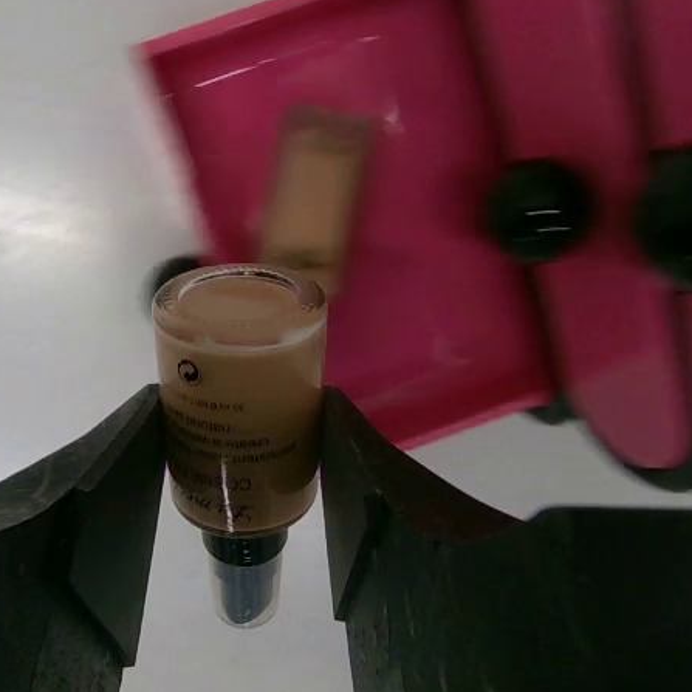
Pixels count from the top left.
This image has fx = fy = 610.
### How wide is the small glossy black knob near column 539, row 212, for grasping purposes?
About 1.1 in.

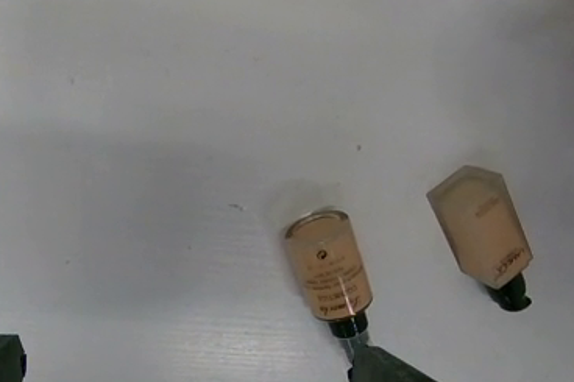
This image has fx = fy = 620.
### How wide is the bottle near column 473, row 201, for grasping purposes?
About 1.6 in.

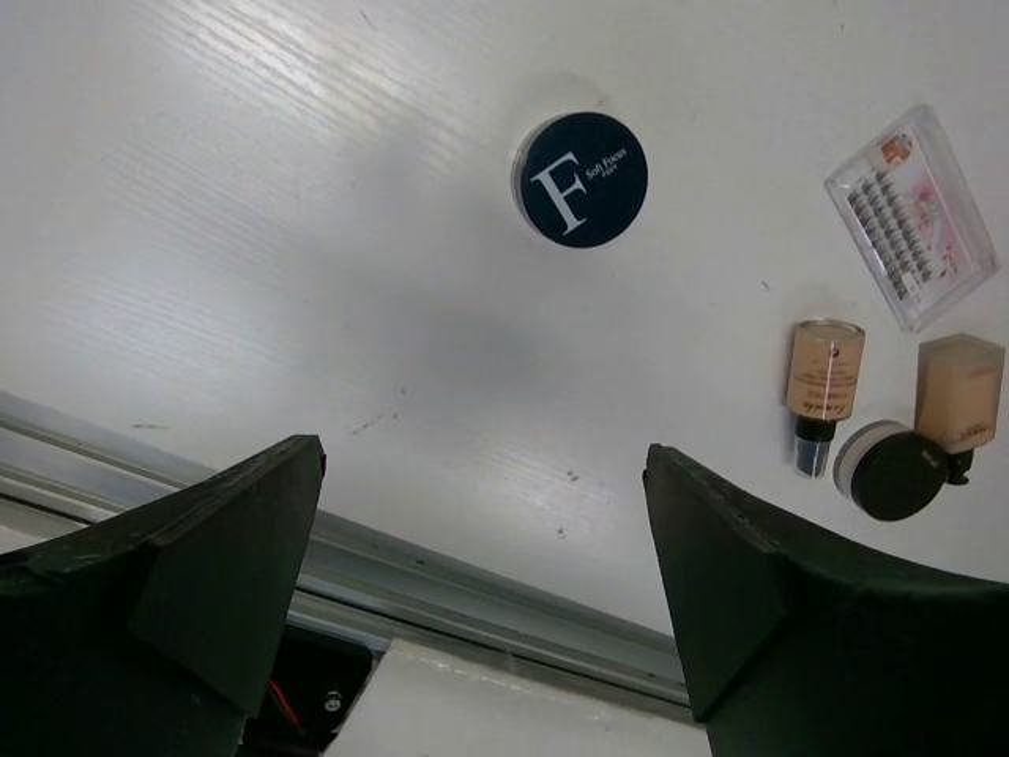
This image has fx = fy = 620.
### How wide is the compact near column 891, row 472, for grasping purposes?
About 2.7 in.

